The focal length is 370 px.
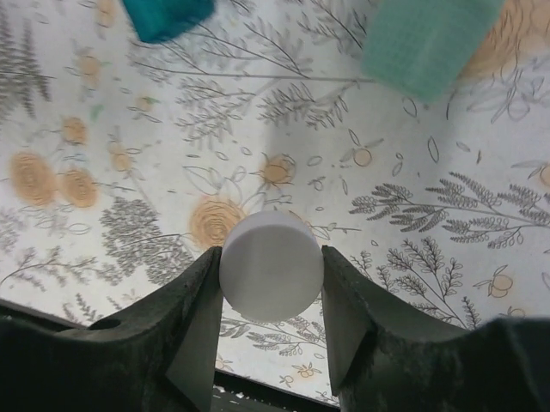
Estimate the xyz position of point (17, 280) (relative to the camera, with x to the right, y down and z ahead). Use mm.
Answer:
(-210, 61, 300)

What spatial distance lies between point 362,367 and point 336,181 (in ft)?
0.441

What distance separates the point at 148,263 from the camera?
0.257 meters

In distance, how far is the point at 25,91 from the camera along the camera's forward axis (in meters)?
0.244

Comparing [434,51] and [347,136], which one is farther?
[347,136]

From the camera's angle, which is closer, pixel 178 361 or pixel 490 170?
pixel 178 361

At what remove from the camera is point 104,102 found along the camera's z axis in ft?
0.756

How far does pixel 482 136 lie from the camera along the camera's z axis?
178 millimetres

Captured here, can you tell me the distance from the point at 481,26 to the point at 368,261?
126 millimetres

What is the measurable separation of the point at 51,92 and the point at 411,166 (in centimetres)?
22.7

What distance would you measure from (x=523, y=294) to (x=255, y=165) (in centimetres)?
16.0

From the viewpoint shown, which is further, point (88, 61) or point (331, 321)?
point (88, 61)

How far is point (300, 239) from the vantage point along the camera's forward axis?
130mm

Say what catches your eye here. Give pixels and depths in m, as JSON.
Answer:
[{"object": "round white cap", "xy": [271, 267], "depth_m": 0.132}]

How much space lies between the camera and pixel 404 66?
14.4cm

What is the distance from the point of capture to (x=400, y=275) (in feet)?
0.687

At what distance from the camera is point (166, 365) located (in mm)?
71

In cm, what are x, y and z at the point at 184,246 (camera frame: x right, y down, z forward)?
(-6.0, 2.7, 24.4)
